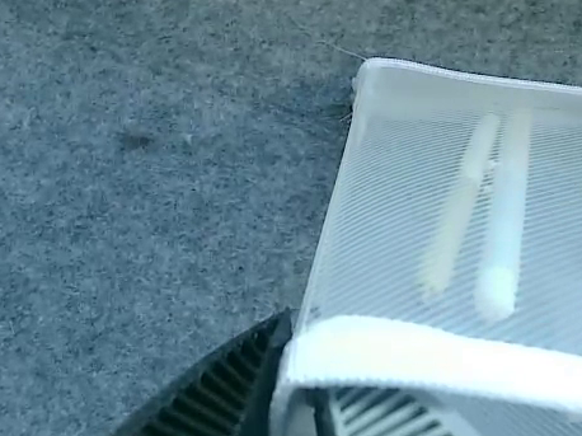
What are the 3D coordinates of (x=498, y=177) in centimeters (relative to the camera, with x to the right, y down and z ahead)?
(9.2, -1.8, 25.3)

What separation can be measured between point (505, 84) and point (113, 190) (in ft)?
0.641

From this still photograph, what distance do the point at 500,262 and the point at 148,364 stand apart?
0.527 ft

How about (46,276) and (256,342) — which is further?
(46,276)

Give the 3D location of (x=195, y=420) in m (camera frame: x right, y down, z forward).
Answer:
(-0.016, 0.034, 0.095)

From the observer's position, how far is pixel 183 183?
0.927 ft

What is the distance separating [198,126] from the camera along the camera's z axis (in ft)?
0.956

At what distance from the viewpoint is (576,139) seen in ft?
0.845

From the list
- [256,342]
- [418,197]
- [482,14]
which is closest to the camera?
[256,342]

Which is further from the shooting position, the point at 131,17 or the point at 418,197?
the point at 131,17

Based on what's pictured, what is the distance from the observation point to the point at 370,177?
0.262 m

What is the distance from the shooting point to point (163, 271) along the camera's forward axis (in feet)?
0.886

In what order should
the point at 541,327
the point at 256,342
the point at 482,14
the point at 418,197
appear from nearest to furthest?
the point at 256,342 < the point at 541,327 < the point at 418,197 < the point at 482,14

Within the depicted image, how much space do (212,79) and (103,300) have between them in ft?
0.402

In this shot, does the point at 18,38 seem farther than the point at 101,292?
Yes

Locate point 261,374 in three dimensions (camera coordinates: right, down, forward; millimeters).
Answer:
(-6, 30, 110)

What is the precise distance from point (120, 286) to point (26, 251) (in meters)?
0.052

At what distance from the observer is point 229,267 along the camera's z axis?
0.267 m

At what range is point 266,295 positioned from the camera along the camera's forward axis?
26.0cm

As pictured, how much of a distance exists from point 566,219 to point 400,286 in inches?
2.97

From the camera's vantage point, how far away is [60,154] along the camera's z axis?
29.6 cm

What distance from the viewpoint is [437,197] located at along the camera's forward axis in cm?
25.3

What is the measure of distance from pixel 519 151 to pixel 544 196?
0.024 meters
